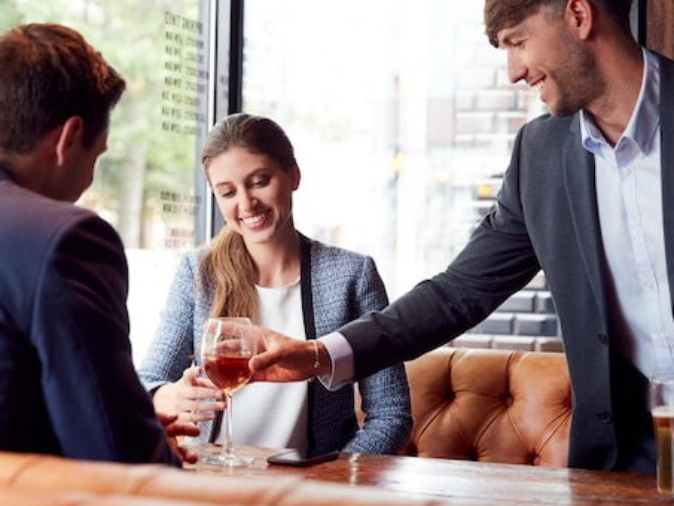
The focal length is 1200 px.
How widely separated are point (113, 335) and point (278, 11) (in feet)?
9.92

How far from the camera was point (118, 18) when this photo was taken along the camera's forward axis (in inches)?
145

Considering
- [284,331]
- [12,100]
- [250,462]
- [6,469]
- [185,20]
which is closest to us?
[6,469]

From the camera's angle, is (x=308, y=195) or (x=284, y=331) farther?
(x=308, y=195)

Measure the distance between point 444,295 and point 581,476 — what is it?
0.69m

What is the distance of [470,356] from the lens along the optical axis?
10.5 ft

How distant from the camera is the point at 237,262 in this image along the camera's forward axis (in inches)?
115

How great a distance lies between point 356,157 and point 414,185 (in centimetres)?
25

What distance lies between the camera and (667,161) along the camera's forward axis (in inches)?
88.4

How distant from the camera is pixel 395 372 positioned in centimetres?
281

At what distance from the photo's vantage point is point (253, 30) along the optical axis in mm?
4284

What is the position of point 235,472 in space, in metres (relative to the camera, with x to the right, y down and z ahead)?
(-0.17, 0.37, 2.02)

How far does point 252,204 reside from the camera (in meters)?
2.90

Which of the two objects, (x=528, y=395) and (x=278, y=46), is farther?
(x=278, y=46)

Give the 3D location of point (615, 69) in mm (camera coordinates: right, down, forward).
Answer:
(550, -363, 2357)

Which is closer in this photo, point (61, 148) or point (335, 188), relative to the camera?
point (61, 148)

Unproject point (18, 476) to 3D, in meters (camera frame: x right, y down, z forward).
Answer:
(-0.26, 0.19, 1.00)

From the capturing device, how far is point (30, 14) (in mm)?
3402

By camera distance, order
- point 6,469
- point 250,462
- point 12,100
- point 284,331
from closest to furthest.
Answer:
point 6,469, point 12,100, point 250,462, point 284,331

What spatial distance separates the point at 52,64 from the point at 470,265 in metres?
1.24

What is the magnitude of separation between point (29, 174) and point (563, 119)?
1.25 m

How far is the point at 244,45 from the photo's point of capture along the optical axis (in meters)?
4.27

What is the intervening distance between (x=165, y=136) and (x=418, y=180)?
2.99 feet
